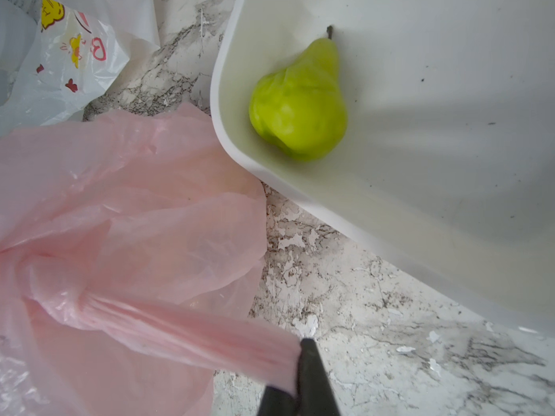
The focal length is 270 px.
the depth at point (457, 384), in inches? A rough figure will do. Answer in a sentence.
The distance between the camera and point (457, 384) comes out to 7 in.

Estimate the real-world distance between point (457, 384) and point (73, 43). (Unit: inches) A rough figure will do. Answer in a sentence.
In the real scene, point (457, 384) and point (73, 43) are separated by 18 in, point to point.

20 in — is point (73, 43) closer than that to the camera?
yes

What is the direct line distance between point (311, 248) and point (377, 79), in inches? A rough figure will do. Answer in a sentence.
Measured in 3D, the distance from point (311, 248) to point (377, 79) is 5 in.

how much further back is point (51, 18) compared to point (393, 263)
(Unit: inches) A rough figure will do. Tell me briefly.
The range offset of point (51, 18) beyond point (393, 263) is 7 in.

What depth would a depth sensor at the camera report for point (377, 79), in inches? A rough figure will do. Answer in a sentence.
Relative to the camera, point (377, 79) sits at a depth of 8 in.

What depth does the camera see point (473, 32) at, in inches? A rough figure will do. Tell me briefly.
The depth of point (473, 32) is 7 in.

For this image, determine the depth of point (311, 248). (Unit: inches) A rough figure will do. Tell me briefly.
The distance between the lens and point (311, 248) is 9 in.

